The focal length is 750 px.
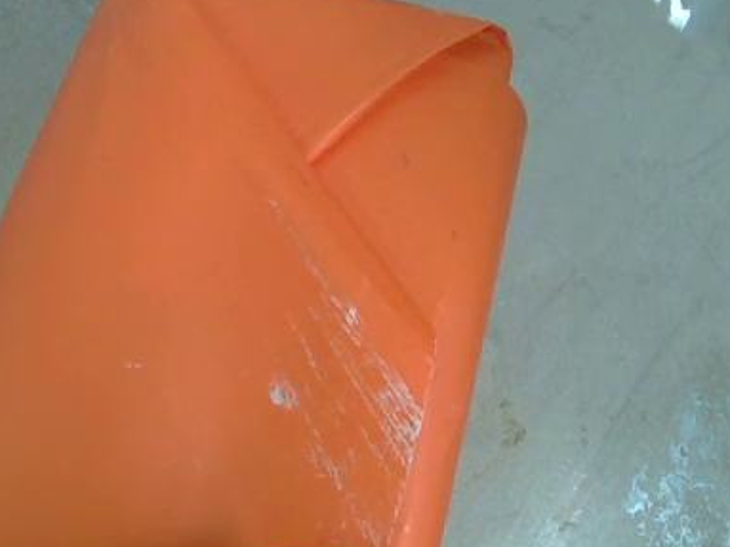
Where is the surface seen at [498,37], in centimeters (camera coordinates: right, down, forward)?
(2.2, -4.0, 13.2)

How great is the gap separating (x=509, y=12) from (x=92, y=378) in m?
0.298

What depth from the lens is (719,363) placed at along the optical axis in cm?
31.6

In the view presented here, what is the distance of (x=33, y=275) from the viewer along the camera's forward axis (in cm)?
9.6

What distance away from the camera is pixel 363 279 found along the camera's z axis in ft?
0.344

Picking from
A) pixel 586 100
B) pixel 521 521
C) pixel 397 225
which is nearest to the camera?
pixel 397 225

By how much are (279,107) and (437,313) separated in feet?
0.127

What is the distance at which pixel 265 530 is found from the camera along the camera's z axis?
92 millimetres

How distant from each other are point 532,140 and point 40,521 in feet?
0.904

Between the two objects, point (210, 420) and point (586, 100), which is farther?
point (586, 100)

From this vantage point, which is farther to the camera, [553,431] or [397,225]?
[553,431]

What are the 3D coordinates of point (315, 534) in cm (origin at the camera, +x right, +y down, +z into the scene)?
(-0.6, 3.3, 9.3)

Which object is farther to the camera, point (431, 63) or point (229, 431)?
point (431, 63)

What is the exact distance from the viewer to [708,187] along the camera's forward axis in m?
0.345

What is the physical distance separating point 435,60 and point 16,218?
0.231 ft

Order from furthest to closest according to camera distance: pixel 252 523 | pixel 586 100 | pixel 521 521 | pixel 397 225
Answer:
pixel 586 100, pixel 521 521, pixel 397 225, pixel 252 523

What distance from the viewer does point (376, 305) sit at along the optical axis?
0.341ft

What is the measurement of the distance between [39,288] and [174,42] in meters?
0.043

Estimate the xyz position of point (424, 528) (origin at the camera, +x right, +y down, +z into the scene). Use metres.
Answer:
(0.008, 0.034, 0.100)

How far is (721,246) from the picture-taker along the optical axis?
0.336 meters

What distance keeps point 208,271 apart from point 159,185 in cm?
1.4

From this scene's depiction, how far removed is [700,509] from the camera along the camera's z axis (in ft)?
0.957

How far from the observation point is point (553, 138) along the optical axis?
328mm
